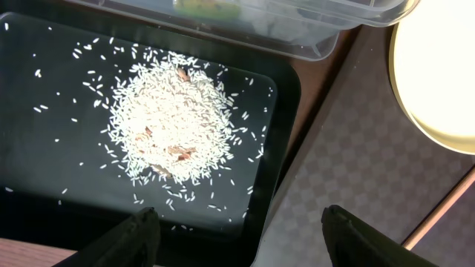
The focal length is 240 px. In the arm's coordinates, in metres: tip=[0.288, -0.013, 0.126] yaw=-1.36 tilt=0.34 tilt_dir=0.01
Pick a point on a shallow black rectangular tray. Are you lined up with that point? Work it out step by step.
Shallow black rectangular tray: pixel (38, 222)
Spot straight below the gripper: (228, 151)
Gap right in the image: about -0.171 m
Gap up in the image: about -0.062 m
Image right, in the arm's axes = (cos(yaw), sin(yaw)) = (cos(-1.36), sin(-1.36)) = (0.209, -0.978)
Image up, in the arm's axes = (-sin(yaw), cos(yaw)) = (0.978, 0.209)
Move = gap right * image right + gap up * image up = -0.171 * (0.209, -0.978) + (-0.062) * (0.978, 0.209) = (-0.096, 0.154) m
Goal = tip + move = (0.288, -0.013) + (-0.096, 0.154) = (0.192, 0.141) m
Distance to move = sqrt((-0.096)^2 + 0.154^2) = 0.181 m
Lined up (within 0.02 m)? 0.181 >= 0.02, so no
